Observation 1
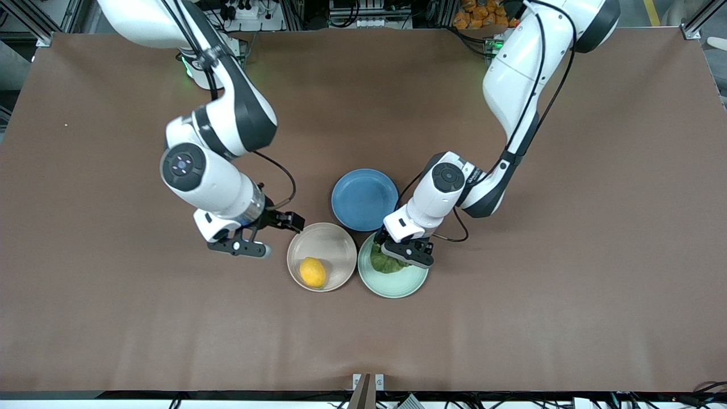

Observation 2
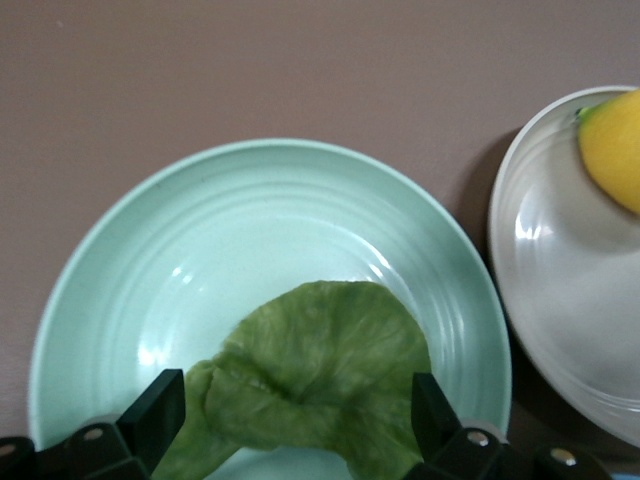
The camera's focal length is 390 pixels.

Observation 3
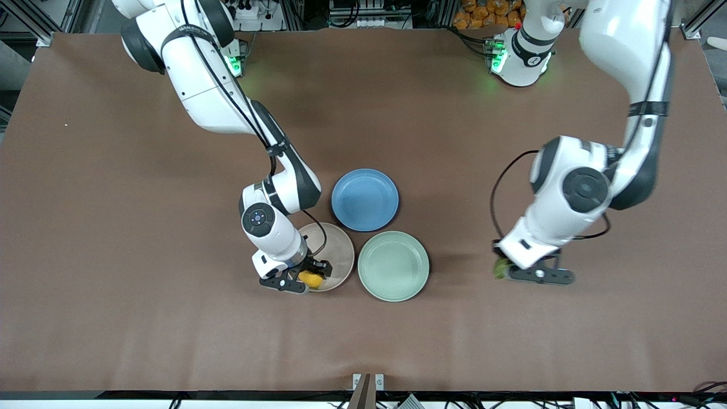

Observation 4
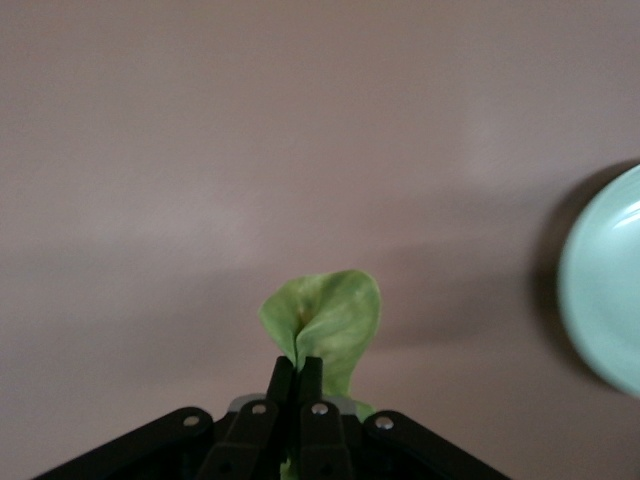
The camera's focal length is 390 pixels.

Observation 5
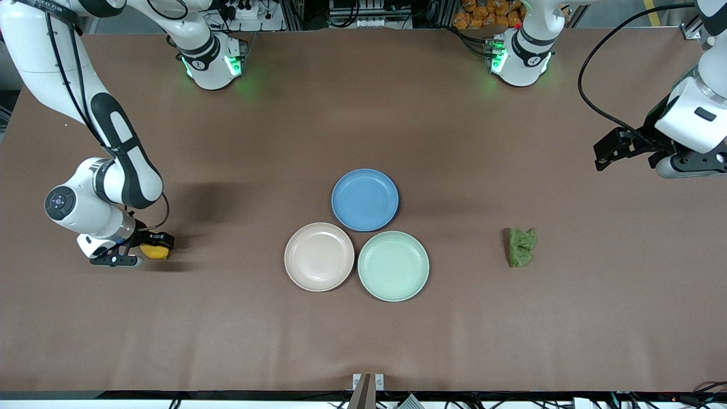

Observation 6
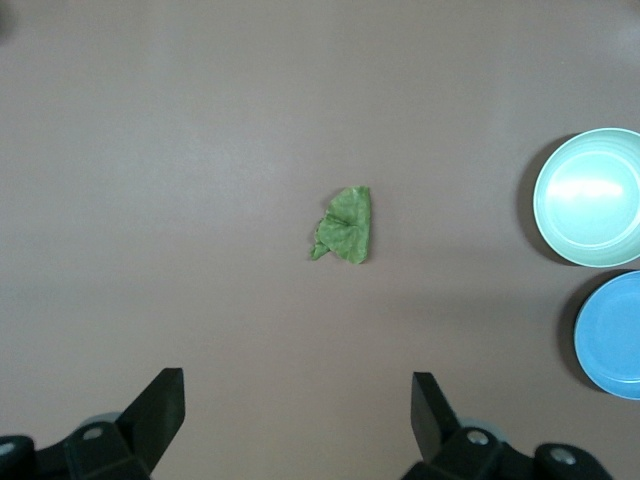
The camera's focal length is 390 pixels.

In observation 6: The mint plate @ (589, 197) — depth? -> 56.6cm
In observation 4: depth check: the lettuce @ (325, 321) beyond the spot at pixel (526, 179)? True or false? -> False
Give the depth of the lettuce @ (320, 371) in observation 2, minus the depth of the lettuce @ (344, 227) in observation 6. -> -39.7cm
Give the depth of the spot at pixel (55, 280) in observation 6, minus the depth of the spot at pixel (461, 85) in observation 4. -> 29.8cm
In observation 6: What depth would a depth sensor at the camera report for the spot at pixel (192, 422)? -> 63.5cm
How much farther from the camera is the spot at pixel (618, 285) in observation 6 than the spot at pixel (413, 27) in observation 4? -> 24.6cm
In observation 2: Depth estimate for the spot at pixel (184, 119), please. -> 20.7cm
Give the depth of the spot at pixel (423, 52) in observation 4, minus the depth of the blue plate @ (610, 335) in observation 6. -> -25.7cm
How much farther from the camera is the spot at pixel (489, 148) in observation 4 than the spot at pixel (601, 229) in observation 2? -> 10.2cm
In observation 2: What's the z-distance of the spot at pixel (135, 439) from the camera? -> 11.4cm
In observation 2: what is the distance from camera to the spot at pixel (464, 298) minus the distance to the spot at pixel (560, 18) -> -7.6cm
